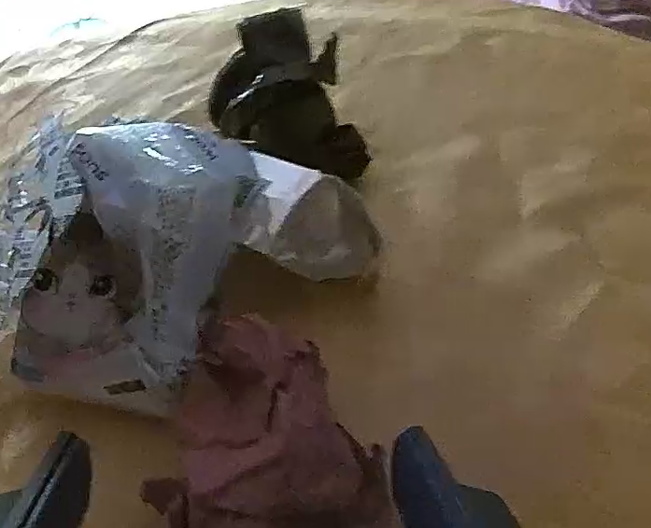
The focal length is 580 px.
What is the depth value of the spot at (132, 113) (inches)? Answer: 11 in, roughly.
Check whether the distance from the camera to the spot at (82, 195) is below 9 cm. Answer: no
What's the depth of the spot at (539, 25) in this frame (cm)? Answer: The depth is 35 cm.
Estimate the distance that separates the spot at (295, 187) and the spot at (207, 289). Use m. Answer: It's about 0.04 m.
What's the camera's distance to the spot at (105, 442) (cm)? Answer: Its depth is about 14 cm.
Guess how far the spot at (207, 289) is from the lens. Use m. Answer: Somewhere near 0.15 m.
